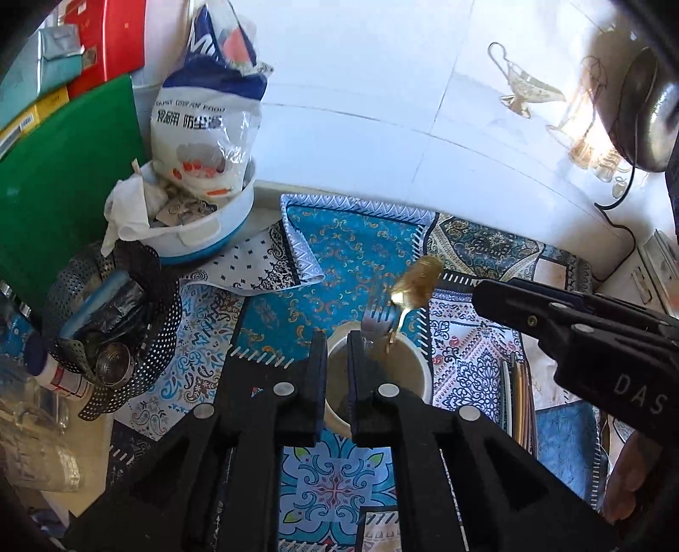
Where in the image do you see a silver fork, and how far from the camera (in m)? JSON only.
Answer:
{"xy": [376, 316], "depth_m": 0.182}

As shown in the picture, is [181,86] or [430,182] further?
[430,182]

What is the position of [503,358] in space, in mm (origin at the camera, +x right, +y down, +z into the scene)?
(229, 119, 301)

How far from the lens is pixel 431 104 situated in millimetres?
253

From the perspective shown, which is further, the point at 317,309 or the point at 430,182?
the point at 430,182

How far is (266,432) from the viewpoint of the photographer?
0.059 metres

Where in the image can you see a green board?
(63, 169)

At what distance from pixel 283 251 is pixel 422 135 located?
0.789 ft

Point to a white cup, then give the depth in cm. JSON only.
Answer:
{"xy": [419, 374], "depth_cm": 18.3}

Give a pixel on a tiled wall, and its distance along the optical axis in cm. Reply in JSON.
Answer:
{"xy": [382, 85], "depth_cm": 24.6}

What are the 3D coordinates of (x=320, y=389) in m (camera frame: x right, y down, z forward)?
(-0.007, 0.038, 0.080)

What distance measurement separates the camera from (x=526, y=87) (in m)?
0.197

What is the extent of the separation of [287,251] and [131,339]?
9.09 inches

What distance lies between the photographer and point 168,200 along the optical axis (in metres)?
0.275

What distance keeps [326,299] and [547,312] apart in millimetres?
260

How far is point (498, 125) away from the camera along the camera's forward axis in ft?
0.823

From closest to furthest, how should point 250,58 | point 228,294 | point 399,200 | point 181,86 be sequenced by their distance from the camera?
point 250,58
point 181,86
point 228,294
point 399,200

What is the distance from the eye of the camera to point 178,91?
0.175 metres

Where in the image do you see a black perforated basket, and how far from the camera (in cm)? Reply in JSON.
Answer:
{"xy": [165, 336], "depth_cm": 20.7}

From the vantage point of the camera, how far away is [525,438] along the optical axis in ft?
0.726

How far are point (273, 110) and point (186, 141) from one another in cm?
12.9

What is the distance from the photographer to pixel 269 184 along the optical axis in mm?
373

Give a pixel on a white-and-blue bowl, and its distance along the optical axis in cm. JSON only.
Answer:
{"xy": [211, 237], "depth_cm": 23.3}
